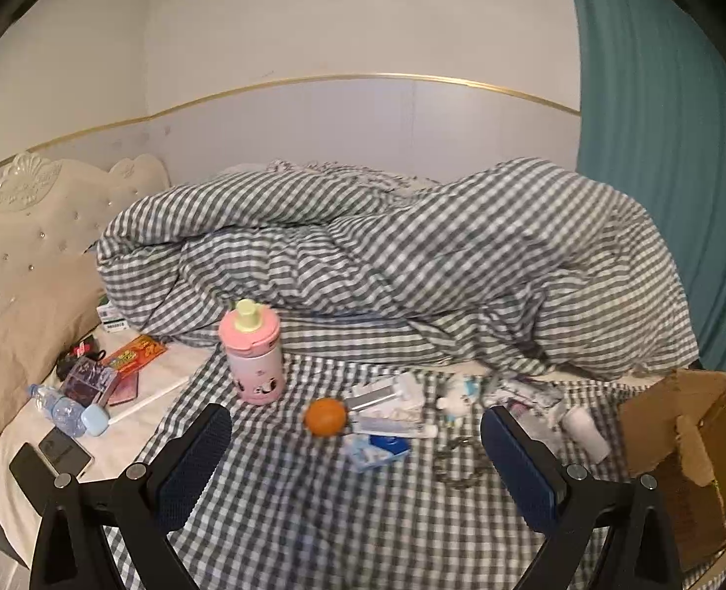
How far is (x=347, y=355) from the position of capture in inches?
19.08

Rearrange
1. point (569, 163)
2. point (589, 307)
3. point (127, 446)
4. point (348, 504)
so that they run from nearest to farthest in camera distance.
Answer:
point (348, 504) < point (127, 446) < point (589, 307) < point (569, 163)

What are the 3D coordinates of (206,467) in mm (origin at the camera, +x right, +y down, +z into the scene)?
(-51, 55, 78)

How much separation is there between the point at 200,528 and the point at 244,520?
2.30 inches

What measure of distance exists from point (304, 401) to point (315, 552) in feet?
0.764

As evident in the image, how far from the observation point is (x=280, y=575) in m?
0.201

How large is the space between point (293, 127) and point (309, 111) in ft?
0.328

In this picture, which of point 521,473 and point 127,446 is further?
point 127,446

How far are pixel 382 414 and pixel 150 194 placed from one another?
1.496 metres

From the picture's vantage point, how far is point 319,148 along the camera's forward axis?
118.3 centimetres

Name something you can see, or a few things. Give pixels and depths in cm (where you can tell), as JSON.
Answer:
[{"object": "white tube", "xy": [392, 427], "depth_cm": 36.3}, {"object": "metal chain", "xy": [458, 464]}, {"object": "bunched gingham duvet", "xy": [417, 274], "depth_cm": 41.3}, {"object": "flat blue-and-white packet", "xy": [377, 450], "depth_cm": 34.0}]

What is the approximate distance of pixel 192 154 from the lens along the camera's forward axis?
1245 mm

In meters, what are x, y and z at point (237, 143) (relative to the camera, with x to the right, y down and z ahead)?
(-0.572, -0.716, 1.201)

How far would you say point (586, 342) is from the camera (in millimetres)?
389

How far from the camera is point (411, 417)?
0.383 metres

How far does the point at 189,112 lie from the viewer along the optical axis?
1.129 meters

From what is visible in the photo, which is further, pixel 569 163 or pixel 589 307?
pixel 569 163

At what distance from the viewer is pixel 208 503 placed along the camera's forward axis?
0.877 feet
